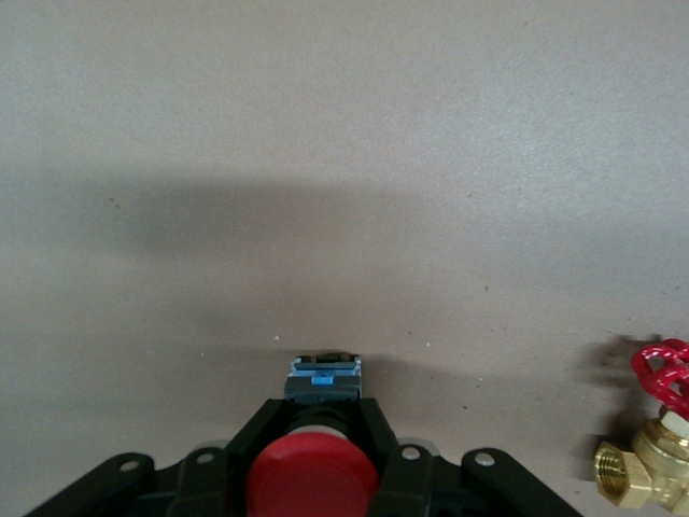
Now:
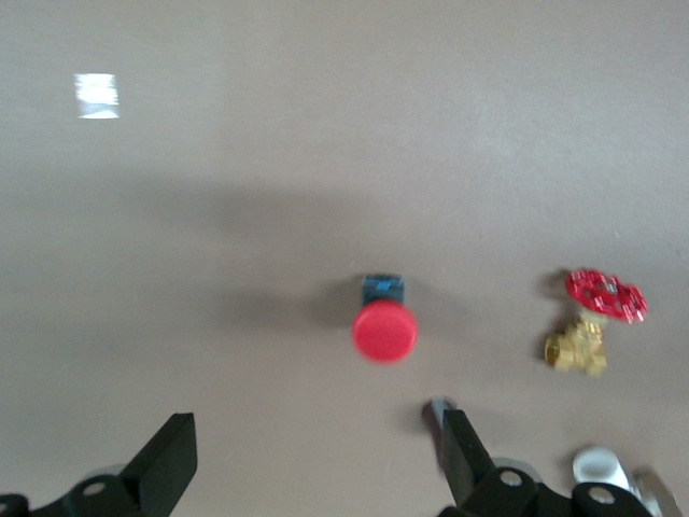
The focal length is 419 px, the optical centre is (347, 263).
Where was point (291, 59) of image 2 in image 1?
out of view
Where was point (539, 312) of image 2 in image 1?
[585, 406]
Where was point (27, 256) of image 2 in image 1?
out of view
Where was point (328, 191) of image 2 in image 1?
[233, 217]
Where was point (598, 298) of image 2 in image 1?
out of view
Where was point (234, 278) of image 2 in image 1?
[90, 360]
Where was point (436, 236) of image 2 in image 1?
[414, 288]
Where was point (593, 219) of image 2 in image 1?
[673, 254]
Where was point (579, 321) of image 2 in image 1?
[659, 429]
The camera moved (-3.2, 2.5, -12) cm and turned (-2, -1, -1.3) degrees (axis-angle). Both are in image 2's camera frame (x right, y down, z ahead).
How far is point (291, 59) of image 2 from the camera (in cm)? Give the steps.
Same point in image 1: out of view, so can't triangulate
Depth by eye ≈ 28.2 cm
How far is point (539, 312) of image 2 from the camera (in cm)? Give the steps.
Same point in image 1: (585, 406)
Lens distortion: small
Without the rotation = (585, 406) rotated by (2, 1, 1.3) degrees = (589, 397)
Shift in y = 397 - 312 = 85 px
Pixels from centre = 397 - 263 = 134 px
Depth = (focal length × move down - pixels from centre × move ahead) / shift = (419 × 2.5 - 134 × (-12)) / 85 = (1047.5 - (-1608)) / 85 = 2655.5 / 85 = 31.2 cm
